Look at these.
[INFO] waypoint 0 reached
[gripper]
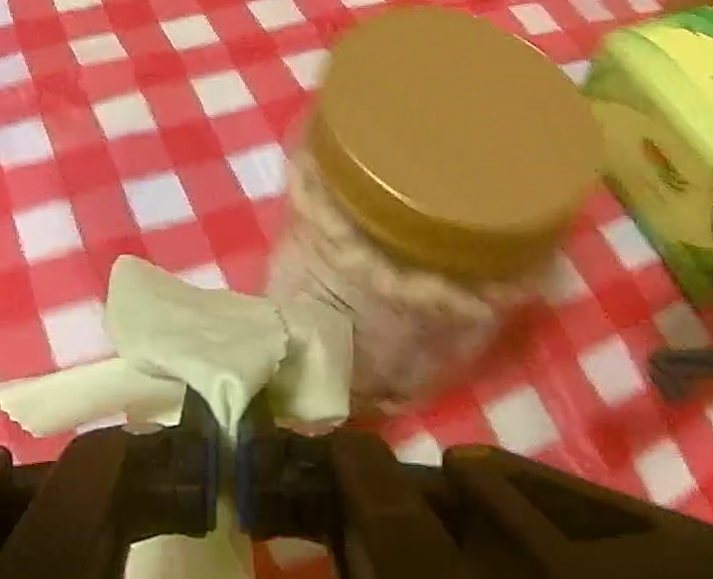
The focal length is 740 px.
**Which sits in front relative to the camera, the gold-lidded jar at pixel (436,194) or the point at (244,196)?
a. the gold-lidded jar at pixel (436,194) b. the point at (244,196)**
a

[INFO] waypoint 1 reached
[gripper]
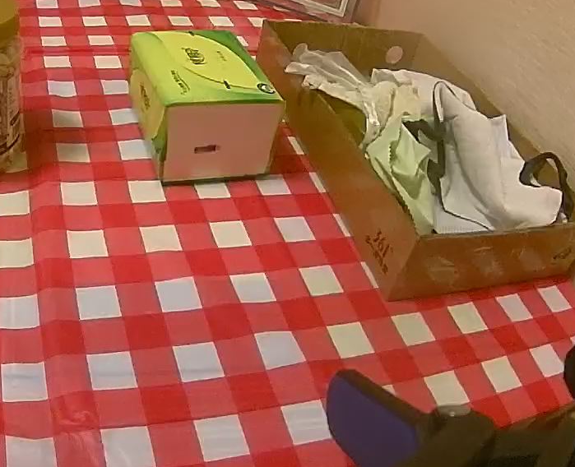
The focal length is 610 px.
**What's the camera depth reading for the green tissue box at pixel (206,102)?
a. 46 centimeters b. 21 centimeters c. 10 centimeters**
a

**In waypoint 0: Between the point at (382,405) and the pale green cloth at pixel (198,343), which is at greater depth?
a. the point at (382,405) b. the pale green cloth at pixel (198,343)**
a

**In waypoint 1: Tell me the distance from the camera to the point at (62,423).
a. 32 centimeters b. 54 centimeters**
a

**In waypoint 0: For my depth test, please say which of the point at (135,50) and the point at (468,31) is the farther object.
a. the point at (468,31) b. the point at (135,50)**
b

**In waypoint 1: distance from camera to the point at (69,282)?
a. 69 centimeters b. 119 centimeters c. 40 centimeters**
c

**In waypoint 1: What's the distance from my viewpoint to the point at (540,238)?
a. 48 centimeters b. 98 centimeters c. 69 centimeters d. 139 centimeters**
a

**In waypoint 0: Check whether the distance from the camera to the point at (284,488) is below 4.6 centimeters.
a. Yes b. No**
b

